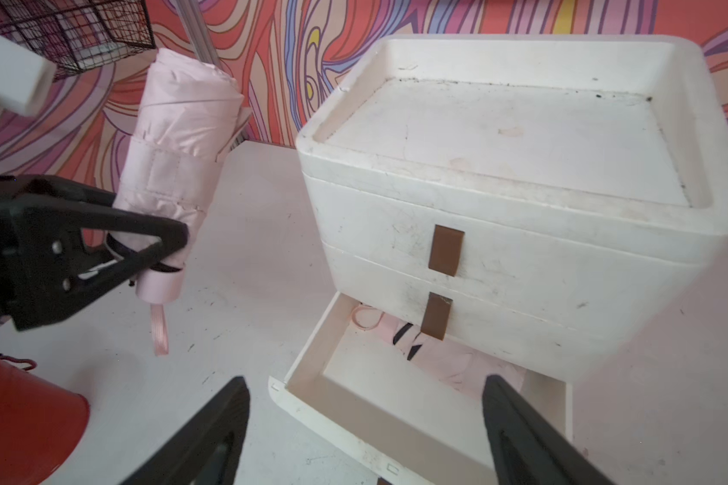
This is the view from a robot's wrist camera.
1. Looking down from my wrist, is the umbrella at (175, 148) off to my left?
yes
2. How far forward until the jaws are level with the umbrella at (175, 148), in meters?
0.137
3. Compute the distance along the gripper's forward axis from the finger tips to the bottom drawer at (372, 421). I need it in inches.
5.2
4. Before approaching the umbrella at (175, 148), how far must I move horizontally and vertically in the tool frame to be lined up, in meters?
left: 0.135, then up: 0.044
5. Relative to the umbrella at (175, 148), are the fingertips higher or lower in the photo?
lower
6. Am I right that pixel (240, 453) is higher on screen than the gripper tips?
no
